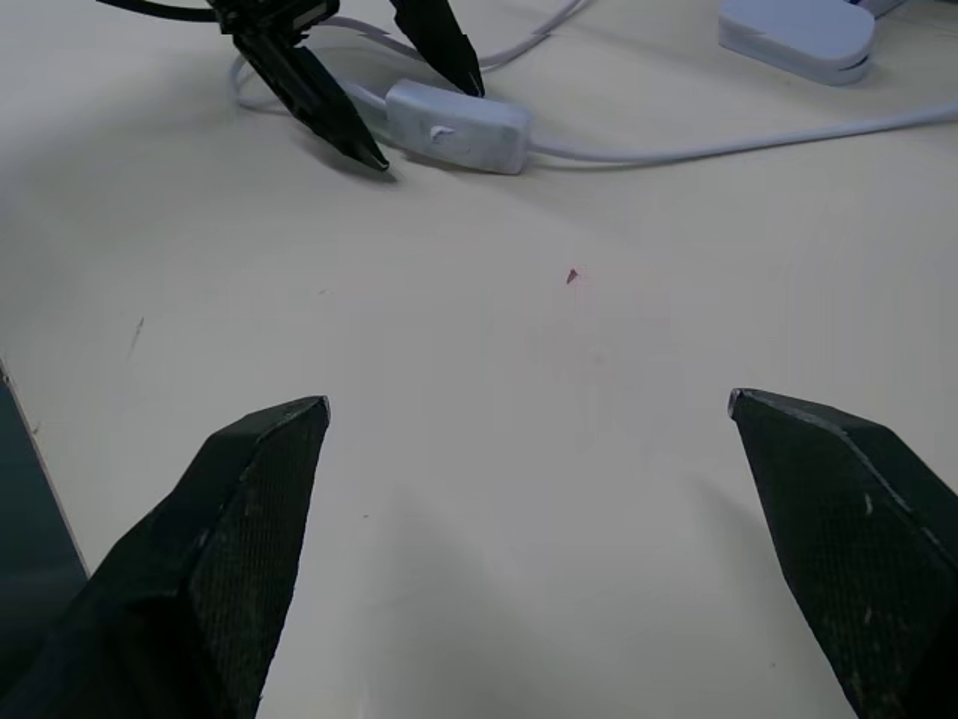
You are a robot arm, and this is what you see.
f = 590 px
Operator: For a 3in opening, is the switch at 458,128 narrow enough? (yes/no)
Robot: yes
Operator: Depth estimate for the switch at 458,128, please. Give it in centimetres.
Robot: 24.4cm
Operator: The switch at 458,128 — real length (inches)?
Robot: 2.5in
